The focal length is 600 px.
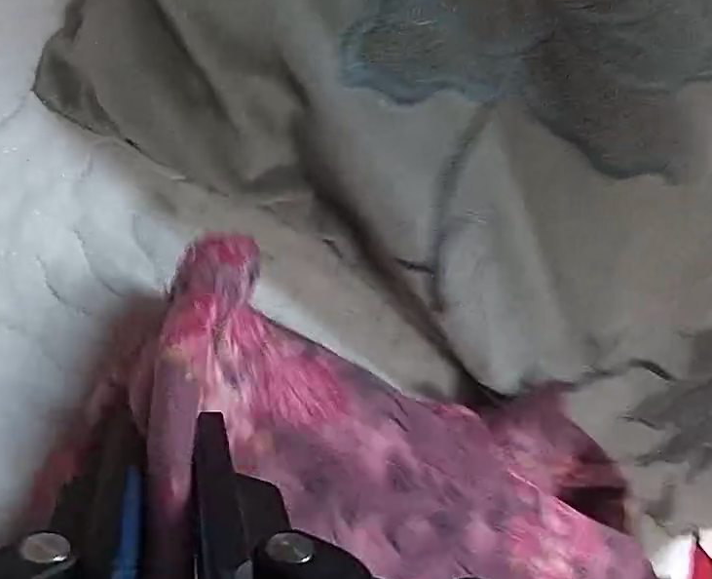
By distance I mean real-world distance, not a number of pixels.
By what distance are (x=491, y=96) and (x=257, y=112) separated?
0.191 ft

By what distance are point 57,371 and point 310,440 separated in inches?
2.33

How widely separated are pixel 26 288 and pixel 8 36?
6.9cm

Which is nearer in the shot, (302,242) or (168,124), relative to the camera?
(168,124)

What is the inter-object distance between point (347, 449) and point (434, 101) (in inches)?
3.34

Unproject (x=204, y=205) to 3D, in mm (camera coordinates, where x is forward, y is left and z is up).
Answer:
(157, 40, 23)

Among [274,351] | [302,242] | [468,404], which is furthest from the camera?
[468,404]

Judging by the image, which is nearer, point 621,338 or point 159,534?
point 159,534

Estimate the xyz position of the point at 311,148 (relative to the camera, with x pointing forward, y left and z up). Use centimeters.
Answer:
(13.3, 0.9, 3.2)

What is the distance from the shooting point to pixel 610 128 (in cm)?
15.1

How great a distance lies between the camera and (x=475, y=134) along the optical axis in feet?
0.47

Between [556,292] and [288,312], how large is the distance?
84mm

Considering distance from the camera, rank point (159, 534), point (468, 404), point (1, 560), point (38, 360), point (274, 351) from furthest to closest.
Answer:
point (468, 404) → point (274, 351) → point (38, 360) → point (159, 534) → point (1, 560)

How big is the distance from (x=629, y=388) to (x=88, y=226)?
0.673 feet

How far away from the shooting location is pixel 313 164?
5.33 inches

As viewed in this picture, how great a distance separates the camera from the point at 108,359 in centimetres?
12.4

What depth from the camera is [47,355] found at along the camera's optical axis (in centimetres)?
11.3

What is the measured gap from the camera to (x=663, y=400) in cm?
23.2

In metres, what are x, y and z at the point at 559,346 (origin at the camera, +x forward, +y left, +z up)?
(0.197, -0.071, -0.019)

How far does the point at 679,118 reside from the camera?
15.3cm

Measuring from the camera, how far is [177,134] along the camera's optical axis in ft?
0.42

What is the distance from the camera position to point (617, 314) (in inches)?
7.62
